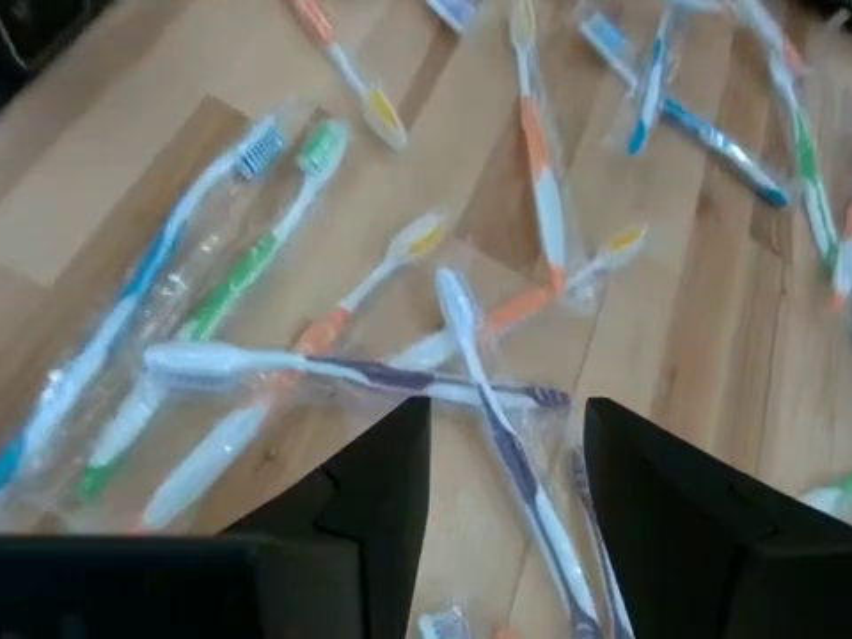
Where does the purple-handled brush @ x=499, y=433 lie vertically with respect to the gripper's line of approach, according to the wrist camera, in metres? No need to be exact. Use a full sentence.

To line the gripper up with the purple-handled brush @ x=499, y=433 in its own frame, it must move 0.08 meters down.

